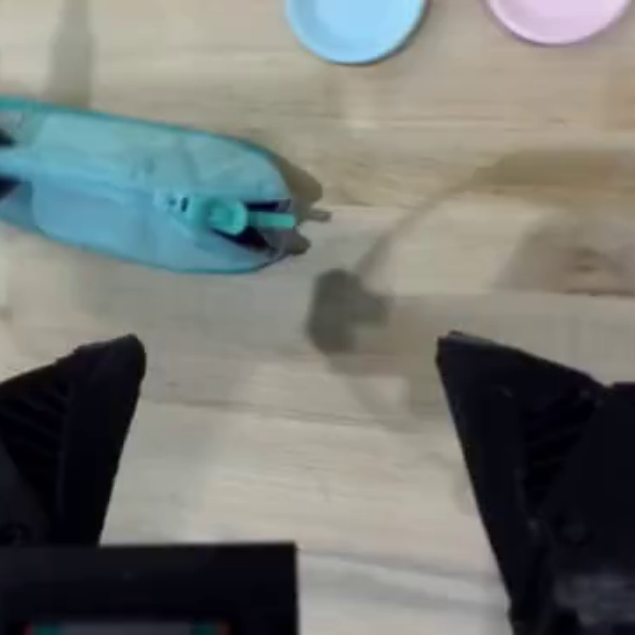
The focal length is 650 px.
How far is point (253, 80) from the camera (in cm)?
39.8
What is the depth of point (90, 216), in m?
0.360
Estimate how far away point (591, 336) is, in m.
0.369
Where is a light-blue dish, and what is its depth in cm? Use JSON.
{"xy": [351, 32], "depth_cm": 37.2}
